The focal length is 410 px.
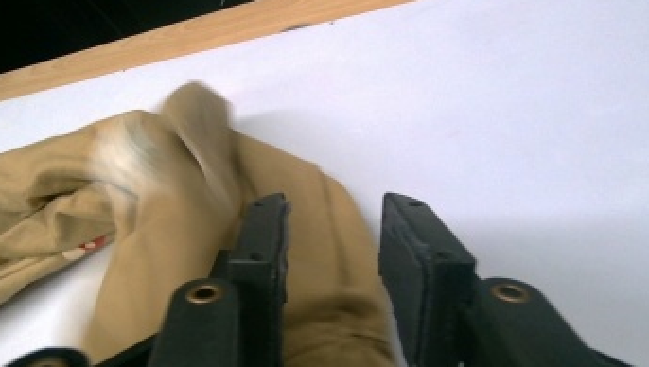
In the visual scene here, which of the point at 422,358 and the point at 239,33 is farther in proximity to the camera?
the point at 239,33

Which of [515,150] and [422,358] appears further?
[515,150]

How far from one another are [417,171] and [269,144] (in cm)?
8.6

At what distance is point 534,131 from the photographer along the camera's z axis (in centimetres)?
17.9

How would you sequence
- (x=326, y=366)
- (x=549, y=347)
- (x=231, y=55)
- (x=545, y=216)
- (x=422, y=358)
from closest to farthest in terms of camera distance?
1. (x=549, y=347)
2. (x=422, y=358)
3. (x=326, y=366)
4. (x=545, y=216)
5. (x=231, y=55)

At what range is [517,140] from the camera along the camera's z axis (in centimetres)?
17.9

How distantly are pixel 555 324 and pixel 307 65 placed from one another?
0.759 feet

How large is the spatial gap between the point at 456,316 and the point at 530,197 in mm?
102

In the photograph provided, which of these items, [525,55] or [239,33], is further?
[239,33]

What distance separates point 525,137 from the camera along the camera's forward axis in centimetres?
17.9

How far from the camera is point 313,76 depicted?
258 mm

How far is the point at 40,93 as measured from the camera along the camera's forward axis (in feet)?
1.342

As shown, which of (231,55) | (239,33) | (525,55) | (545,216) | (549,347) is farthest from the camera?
(239,33)

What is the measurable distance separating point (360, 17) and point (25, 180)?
0.236m

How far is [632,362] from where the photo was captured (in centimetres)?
11.8

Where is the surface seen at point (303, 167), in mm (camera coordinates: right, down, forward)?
(-11, -8, 206)

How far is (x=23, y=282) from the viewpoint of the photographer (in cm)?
22.5

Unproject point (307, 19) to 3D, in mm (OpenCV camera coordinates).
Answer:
(-14, -133, 339)

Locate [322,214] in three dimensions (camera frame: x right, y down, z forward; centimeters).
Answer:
(-0.1, 1.4, 18.6)

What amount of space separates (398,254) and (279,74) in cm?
20.7

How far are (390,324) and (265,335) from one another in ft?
0.271

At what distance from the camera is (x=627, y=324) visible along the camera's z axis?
12.6 cm

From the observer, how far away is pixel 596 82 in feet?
0.601
